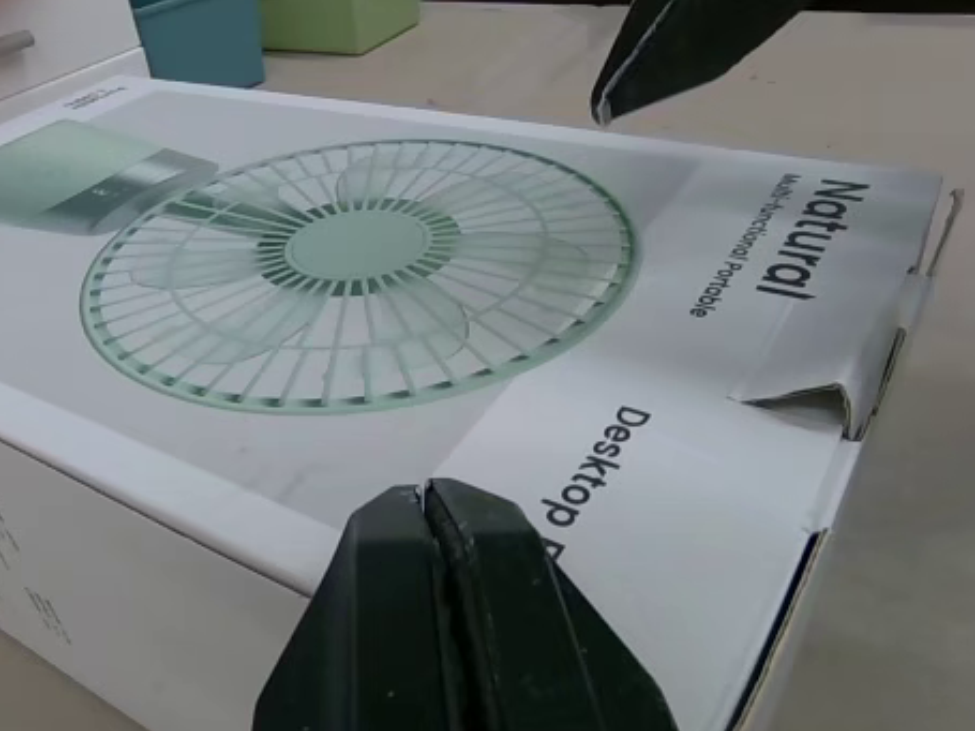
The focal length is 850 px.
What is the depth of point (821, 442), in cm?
11.0
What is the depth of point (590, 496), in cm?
10.7
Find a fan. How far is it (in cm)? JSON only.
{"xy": [373, 275], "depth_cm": 15.1}
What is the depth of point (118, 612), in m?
0.148
